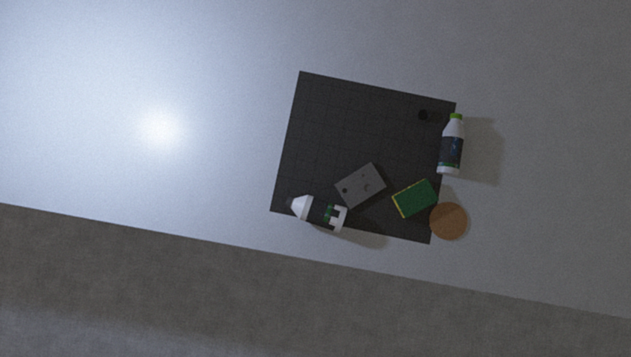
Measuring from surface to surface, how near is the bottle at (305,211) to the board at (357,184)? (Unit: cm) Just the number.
0.9
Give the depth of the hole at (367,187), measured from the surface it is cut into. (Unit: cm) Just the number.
0.5
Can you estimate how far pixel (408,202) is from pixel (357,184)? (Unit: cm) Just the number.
13.7
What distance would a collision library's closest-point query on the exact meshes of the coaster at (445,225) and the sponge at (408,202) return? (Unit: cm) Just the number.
1.2
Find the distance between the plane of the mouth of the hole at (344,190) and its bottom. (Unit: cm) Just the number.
0.8
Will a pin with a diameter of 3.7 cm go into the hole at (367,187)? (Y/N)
N
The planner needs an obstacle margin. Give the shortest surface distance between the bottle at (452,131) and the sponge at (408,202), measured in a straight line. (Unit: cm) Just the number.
3.0
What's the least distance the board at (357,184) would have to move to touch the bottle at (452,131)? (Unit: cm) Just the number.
13.1
